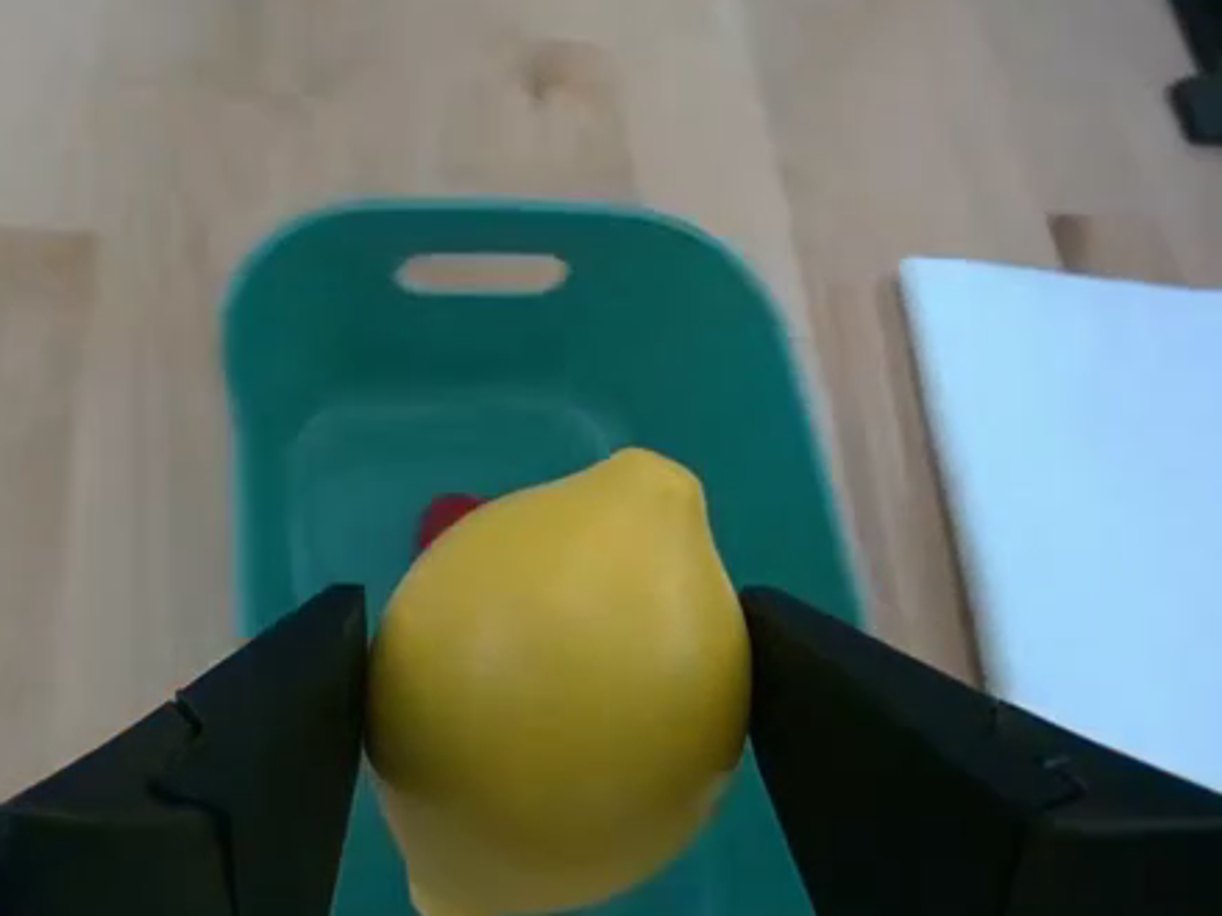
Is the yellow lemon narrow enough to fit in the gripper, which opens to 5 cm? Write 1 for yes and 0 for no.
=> 1
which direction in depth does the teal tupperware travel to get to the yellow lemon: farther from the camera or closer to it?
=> closer
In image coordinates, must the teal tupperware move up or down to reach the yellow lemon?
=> down
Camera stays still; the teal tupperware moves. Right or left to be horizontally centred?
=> right
